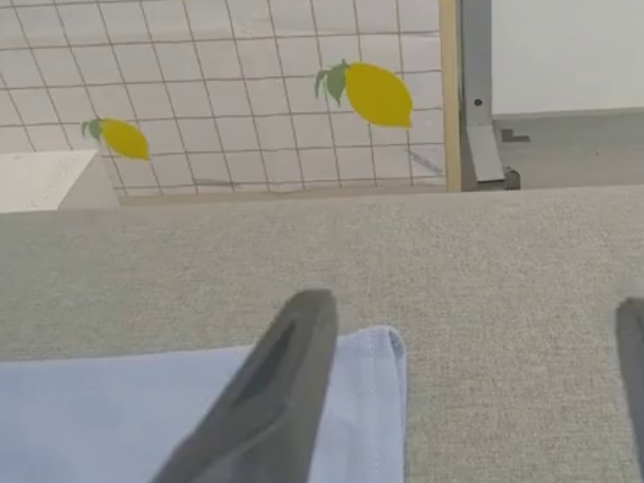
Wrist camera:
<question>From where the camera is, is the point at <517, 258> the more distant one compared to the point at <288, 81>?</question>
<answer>Nope</answer>
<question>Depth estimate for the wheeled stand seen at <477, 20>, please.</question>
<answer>90.8cm</answer>
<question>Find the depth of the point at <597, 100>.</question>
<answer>96.6cm</answer>
